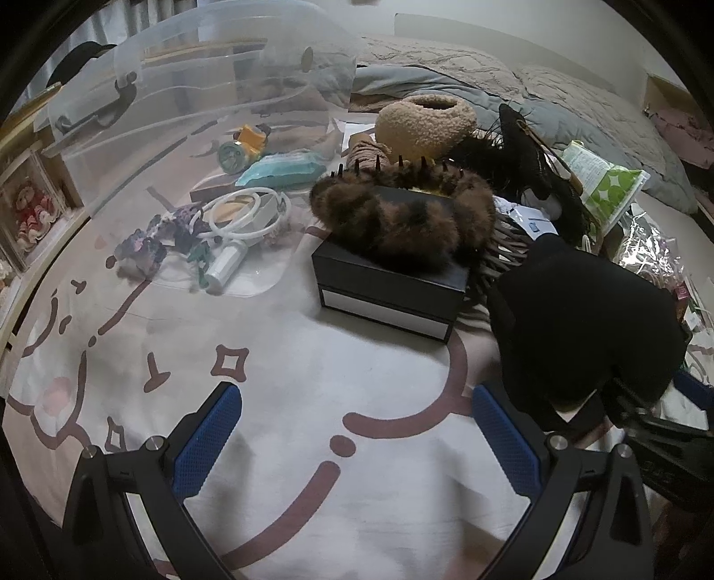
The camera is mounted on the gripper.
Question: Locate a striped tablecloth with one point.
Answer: The camera can't see the striped tablecloth from here.

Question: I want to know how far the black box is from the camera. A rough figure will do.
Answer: Approx. 16 cm.

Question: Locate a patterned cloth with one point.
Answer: (291, 393)

